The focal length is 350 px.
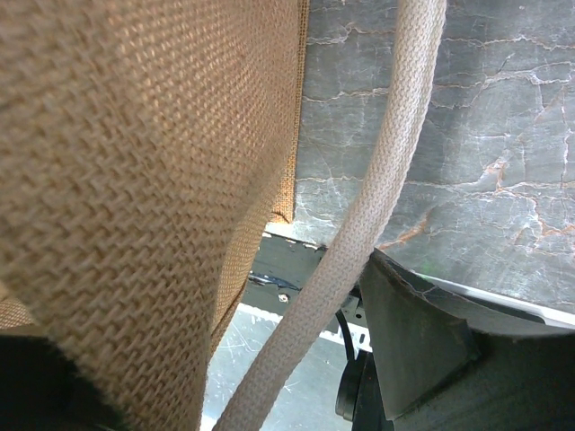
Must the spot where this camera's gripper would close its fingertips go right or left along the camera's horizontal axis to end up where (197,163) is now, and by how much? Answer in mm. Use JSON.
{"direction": "left", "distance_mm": 19}

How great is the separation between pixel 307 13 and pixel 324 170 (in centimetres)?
11.5

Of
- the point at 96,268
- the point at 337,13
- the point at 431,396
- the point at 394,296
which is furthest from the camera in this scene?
the point at 337,13

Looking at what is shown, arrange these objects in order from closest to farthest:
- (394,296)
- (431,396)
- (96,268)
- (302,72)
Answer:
1. (96,268)
2. (431,396)
3. (394,296)
4. (302,72)

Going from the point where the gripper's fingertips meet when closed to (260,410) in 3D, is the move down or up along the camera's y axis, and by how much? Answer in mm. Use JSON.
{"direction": "down", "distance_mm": 41}

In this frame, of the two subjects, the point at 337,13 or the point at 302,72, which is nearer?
the point at 337,13

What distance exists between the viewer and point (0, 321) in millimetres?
186

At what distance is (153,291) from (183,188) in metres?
0.022

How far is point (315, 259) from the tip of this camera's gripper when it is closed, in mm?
197

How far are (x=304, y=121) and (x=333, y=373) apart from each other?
0.314 meters

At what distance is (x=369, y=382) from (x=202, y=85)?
0.212 meters

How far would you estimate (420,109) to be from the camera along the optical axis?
114mm

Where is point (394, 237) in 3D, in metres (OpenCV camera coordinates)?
(0.092, 0.018, 0.300)

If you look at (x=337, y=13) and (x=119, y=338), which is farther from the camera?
(x=337, y=13)

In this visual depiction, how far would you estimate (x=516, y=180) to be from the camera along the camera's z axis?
241mm

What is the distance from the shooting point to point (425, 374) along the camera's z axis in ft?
0.257

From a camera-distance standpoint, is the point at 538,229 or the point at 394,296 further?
the point at 538,229

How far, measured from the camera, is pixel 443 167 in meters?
0.254

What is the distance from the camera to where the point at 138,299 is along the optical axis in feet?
0.204

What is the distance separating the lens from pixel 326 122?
26.8 centimetres

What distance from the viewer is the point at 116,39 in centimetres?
5.6

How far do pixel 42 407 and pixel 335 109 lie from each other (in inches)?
9.66

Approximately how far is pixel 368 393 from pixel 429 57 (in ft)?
0.647

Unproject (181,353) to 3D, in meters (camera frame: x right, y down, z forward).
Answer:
(-0.023, 0.029, 0.075)

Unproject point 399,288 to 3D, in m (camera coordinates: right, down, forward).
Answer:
(0.031, 0.020, 0.097)

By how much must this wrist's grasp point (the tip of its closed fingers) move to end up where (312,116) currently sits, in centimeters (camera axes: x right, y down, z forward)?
(2.1, -9.4, 12.0)

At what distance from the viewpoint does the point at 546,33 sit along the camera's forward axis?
19.5 centimetres
